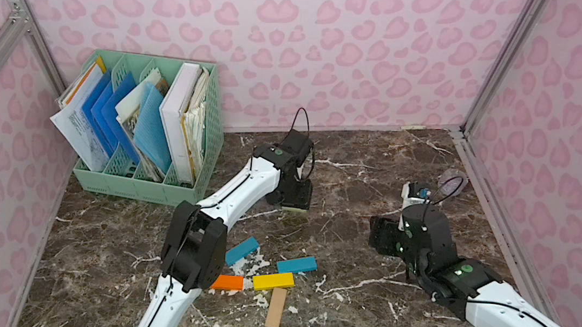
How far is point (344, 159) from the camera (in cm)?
116.5
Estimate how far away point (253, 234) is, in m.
1.005
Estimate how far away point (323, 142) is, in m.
1.206
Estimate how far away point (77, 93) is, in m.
0.967
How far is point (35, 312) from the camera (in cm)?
89.2
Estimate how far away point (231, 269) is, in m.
0.948
